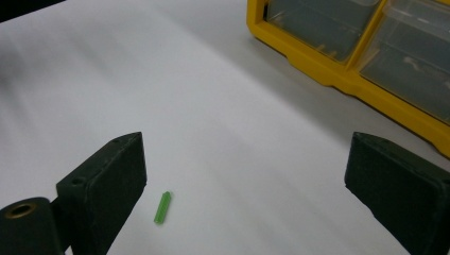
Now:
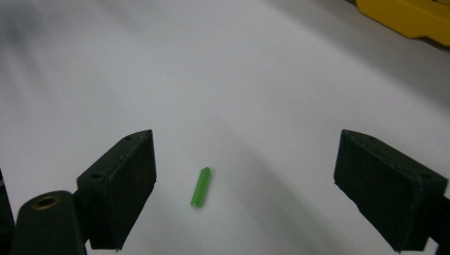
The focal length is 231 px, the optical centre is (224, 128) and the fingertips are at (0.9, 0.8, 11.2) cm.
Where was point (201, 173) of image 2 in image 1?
[163, 196]
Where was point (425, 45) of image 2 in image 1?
[335, 91]
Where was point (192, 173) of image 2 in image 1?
[155, 196]
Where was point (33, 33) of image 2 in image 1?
[19, 78]
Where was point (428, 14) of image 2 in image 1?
[330, 71]
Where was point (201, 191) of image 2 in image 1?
[162, 211]
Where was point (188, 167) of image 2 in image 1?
[151, 191]
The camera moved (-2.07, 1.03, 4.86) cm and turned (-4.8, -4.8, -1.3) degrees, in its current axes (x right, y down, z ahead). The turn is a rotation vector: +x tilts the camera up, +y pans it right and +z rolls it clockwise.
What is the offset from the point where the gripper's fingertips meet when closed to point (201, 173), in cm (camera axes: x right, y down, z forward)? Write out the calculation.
Same point in image 1: (163, 196)
Lens distortion: small
Without the rotation = (163, 196) rotated by (4.8, 4.8, 1.3) degrees = (183, 173)
Shift in x = 183 - 201 = -18 px
Pixels from centre = 183 - 224 = -41 px
Depth = (focal length * move right - pixels from centre * move ahead) / shift = (231 * (-2.07) - (-41) * 4.86) / (-18) = (-478.17 - (-199.26)) / (-18) = -278.91 / (-18) = 15.5 cm
Right of the camera = (x - centre x) * depth / focal length = (201 - 224) * 15.5 / 231 = -1.5 cm
Down from the camera = (y - centre y) * depth / focal length = (173 - 128) * 15.5 / 231 = 3.0 cm
Offset = (right, down, depth) - fingertips = (-1.5, 3.0, 15.5) - (0.9, 0.8, 11.2) = (-2.4, 2.2, 4.3) cm
If I closed now, would that point be between the fingertips? no
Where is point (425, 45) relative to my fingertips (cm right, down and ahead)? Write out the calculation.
Same point in image 1: (335, 91)
Lens distortion: small
Without the rotation = (335, 91) rotated by (4.8, 4.8, 1.3) degrees = (363, 72)
Shift in x = 363 - 425 = -62 px
Pixels from centre = 363 - 224 = 139 px
Depth = (focal length * move right - pixels from centre * move ahead) / shift = (231 * (-2.07) - 139 * 4.86) / (-62) = (-478.17 - 675.54) / (-62) = -1153.71 / (-62) = 18.6 cm
Right of the camera ~ 16.4 cm
Down from the camera ~ -6.7 cm
Offset = (right, down, depth) - fingertips = (16.4, -6.7, 18.6) - (0.9, 0.8, 11.2) = (15.5, -7.5, 7.4) cm
If I closed now, would that point be between the fingertips? no
